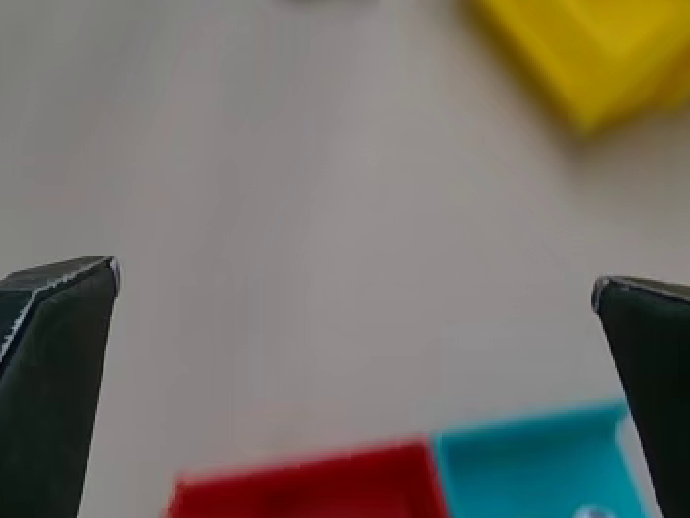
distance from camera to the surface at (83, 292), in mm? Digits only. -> 86
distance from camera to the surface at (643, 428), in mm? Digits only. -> 95
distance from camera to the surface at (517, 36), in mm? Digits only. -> 292
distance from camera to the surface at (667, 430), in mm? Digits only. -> 89
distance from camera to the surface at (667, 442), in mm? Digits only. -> 89
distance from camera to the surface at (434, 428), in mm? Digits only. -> 228
